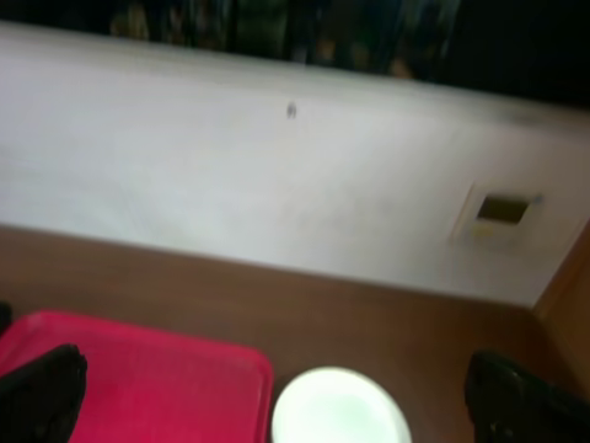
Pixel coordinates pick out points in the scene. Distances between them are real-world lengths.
Any idea how far the point at 450,283 is from the point at 293,84? Tell me briefly.
~52.9 cm
The plates at pixel 338,410 are how far from the camera? Tell me briefly.
58.7 cm from the camera.
Range to the point at 322,356? Tell me briefly.
Roughly 67.7 cm.
